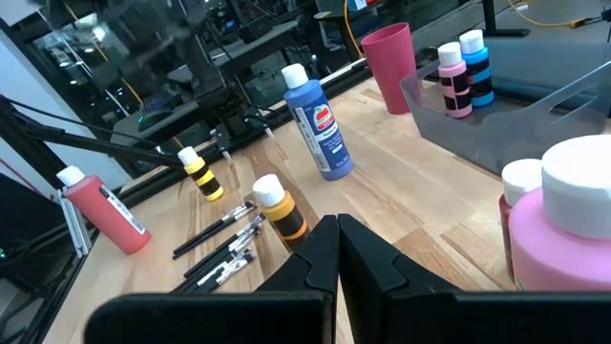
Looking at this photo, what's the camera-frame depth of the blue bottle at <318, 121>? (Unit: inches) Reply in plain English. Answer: The blue bottle at <318, 121> is at a depth of 15.8 in.
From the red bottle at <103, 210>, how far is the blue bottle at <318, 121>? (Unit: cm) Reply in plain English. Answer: A string stretched from the red bottle at <103, 210> to the blue bottle at <318, 121> would measure 36.1 cm.
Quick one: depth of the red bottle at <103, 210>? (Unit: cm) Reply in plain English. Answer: The camera is separated from the red bottle at <103, 210> by 47.4 cm.
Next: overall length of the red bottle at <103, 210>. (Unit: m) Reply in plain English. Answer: The maximum extent of the red bottle at <103, 210> is roughly 0.166 m.
